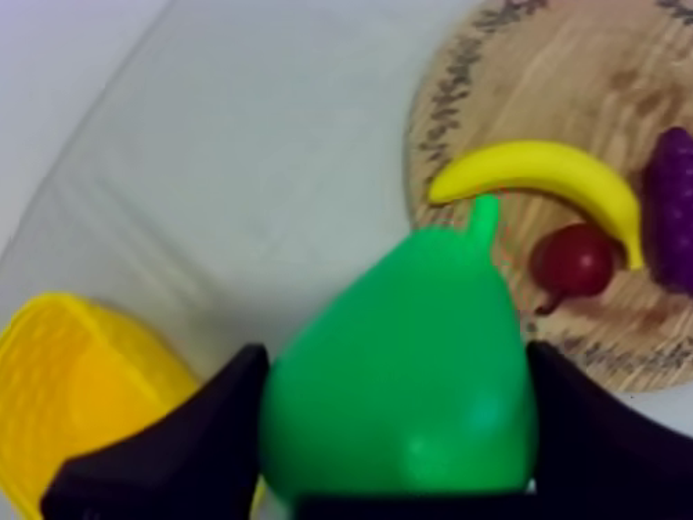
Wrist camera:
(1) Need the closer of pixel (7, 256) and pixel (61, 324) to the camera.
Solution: pixel (61, 324)
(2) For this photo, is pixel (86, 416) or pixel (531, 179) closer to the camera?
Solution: pixel (531, 179)
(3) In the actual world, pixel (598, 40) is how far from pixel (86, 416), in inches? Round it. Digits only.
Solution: 21
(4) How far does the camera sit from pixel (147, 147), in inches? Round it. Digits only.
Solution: 18
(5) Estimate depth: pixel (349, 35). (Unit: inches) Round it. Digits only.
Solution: 16
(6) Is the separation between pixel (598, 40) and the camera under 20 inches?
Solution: Yes
